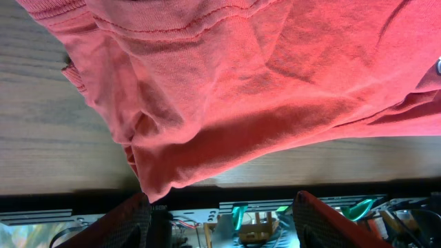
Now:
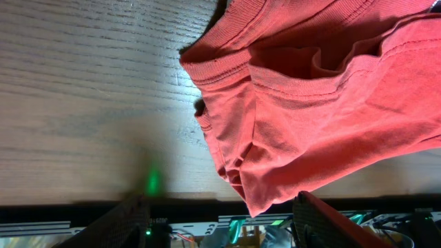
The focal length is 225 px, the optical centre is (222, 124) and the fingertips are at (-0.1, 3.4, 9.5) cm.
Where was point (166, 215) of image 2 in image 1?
[165, 202]
